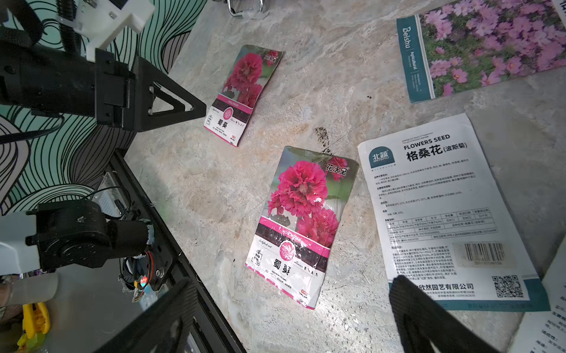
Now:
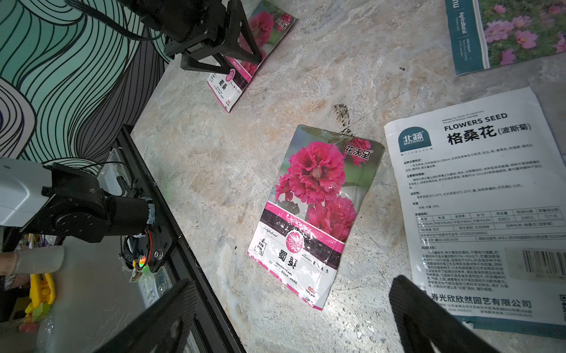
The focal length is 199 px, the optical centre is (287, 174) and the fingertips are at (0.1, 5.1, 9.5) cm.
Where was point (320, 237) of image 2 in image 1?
[309, 245]
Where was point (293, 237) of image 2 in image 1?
[286, 247]
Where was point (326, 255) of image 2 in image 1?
[315, 260]
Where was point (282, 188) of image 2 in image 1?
[274, 203]
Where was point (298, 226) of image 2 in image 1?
[290, 237]
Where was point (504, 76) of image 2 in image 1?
[446, 104]
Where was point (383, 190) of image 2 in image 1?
[359, 200]
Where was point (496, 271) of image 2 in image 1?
[447, 262]
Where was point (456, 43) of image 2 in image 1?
[409, 77]
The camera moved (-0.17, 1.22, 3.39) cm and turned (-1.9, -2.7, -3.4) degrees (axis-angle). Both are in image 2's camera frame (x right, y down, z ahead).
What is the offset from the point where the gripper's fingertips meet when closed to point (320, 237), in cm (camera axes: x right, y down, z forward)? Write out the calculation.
Same point in image 1: (309, 245)
Lens distortion: small
With the camera's turn undone = (309, 245) rotated by (1.9, 2.7, 3.4) degrees = (314, 239)
Parallax in x = 314 - 320 = -6 px, too small to triangulate
Depth ≈ 21.9 cm
Right of the camera ≈ 3.6 cm
Down from the camera ≈ 6.5 cm
From the fingertips = (right, down, depth) - fingertips = (3.6, 6.5, 21.9) - (0.1, 5.1, 9.5) = (3.5, 1.4, 12.4) cm
Would closing now pinch that exact spot? no
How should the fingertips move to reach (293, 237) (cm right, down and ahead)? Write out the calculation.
Same point in image 1: (286, 247)
Lens distortion: small
With the camera's turn undone = (286, 247) rotated by (1.9, 2.7, 3.4) degrees = (291, 240)
Parallax in y = 240 - 237 = 3 px, too small to triangulate
Depth ≈ 23.5 cm
Right of the camera ≈ 0.7 cm
Down from the camera ≈ 7.0 cm
From the fingertips = (right, down, depth) - fingertips = (0.7, 7.0, 23.5) - (0.1, 5.1, 9.5) = (0.6, 1.9, 14.0) cm
Would closing now pinch that exact spot? no
